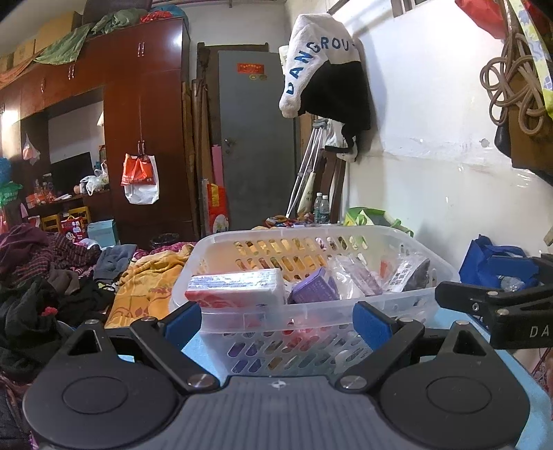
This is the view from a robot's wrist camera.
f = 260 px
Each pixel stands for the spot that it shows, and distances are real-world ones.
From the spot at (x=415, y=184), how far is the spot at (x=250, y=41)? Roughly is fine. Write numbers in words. Eight feet
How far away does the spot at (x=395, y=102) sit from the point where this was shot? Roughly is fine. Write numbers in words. Three feet
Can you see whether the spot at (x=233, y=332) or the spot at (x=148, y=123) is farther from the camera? The spot at (x=148, y=123)
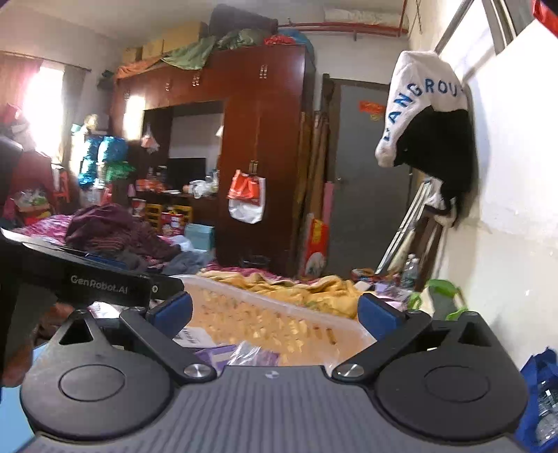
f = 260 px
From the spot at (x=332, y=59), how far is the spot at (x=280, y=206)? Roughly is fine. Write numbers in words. Six feet
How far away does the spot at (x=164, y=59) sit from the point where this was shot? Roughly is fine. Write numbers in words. Eight feet
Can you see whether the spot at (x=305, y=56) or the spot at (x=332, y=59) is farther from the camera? The spot at (x=332, y=59)
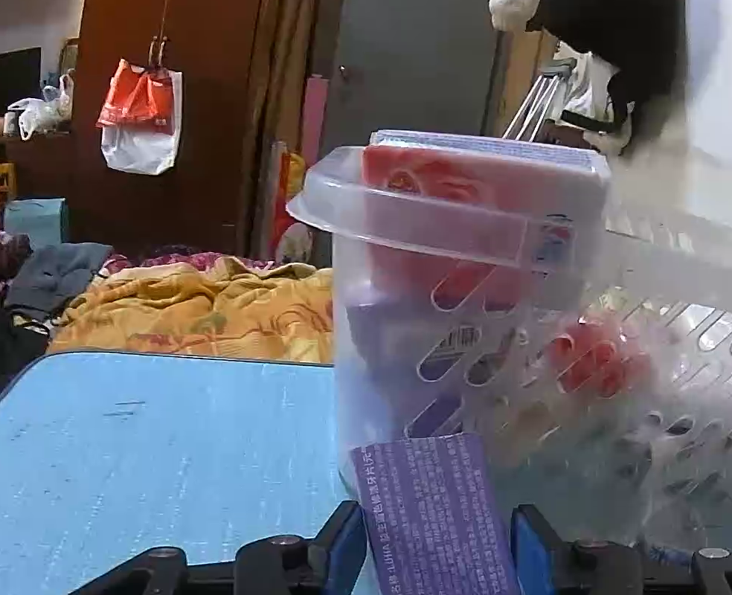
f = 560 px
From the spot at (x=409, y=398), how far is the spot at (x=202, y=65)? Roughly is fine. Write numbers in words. Seven feet
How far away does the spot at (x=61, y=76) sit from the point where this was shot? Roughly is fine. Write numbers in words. Seven feet
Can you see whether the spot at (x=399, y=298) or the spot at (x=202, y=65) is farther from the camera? The spot at (x=202, y=65)
